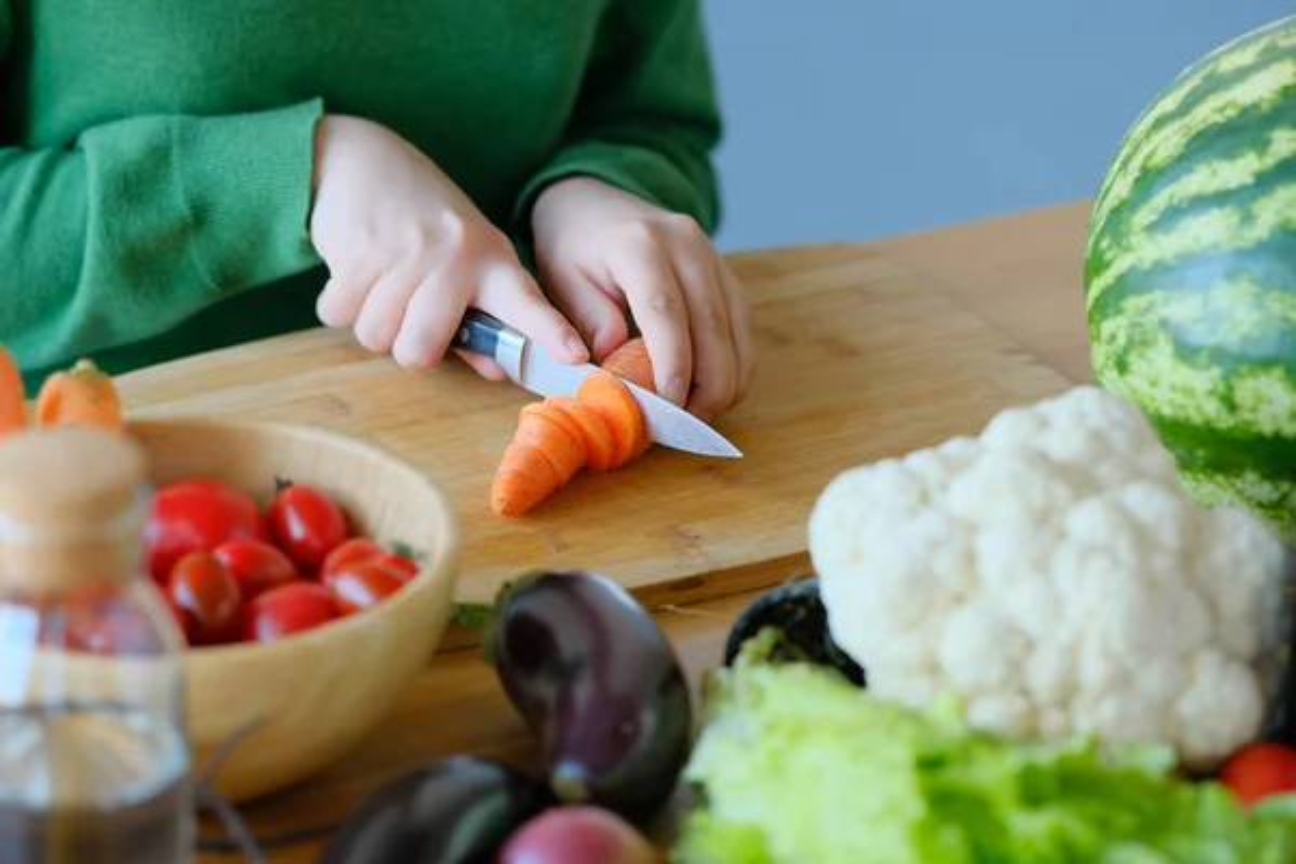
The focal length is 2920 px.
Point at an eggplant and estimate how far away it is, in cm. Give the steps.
Pixel: (595, 690)
Endpoints: (534, 575), (657, 813)
Apparent span = √((657 - 534)² + (813 - 575)²) = 268 px
Physical span ≈ 9.2 cm
Distance = focal length · physical span / apparent span = 2920 · 9.2 / 268 = 100.2 cm
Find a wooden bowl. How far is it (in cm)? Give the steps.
Pixel: (329, 657)
Endpoints: (303, 778), (316, 433)
Apparent span = √((316 - 303)² + (778 - 433)²) = 345 px
Physical span ≈ 11.9 cm
Distance = focal length · physical span / apparent span = 2920 · 11.9 / 345 = 100.7 cm
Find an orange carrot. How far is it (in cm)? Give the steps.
Pixel: (575, 433)
Endpoints: (491, 506), (651, 366)
Apparent span = √((651 - 491)² + (506 - 366)²) = 213 px
Physical span ≈ 9.3 cm
Distance = focal length · physical span / apparent span = 2920 · 9.3 / 213 = 127.5 cm
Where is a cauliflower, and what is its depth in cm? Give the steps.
Pixel: (1055, 582)
Endpoints: (813, 517), (1279, 642)
Apparent span = √((1279 - 813)² + (642 - 517)²) = 482 px
Physical span ≈ 16.8 cm
Distance = focal length · physical span / apparent span = 2920 · 16.8 / 482 = 101.8 cm
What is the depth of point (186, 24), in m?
1.475
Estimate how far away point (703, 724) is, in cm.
101.7
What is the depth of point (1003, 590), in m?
1.009
